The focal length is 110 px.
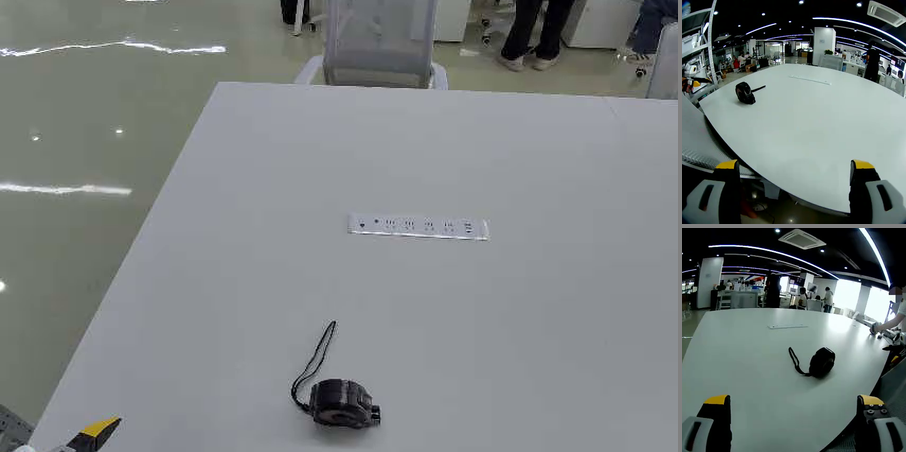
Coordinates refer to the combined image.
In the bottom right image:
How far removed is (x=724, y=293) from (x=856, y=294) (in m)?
6.114

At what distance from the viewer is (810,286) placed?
14.596ft

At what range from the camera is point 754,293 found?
162.3 cm

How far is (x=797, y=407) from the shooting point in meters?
0.221

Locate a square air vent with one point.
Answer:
(801, 239)

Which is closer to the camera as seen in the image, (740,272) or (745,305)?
(745,305)

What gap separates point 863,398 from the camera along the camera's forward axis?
8.3 cm

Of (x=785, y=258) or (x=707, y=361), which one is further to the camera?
(x=785, y=258)

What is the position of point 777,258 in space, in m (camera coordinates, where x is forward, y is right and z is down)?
(4.579, -0.908, -4.302)

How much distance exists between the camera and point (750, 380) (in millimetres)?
268

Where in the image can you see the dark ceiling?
(750,235)

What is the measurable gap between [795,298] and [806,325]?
332.4 centimetres

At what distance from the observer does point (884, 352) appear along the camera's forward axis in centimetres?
67.6

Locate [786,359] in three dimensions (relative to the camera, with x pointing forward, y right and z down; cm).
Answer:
(39.1, -2.9, 6.8)

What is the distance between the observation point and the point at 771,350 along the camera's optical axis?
426 mm

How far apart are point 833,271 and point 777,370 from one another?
6.715 m

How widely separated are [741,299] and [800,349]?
151.8cm

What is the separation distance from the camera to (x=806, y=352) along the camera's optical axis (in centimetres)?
46.2

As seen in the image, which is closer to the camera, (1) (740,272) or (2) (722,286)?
(2) (722,286)
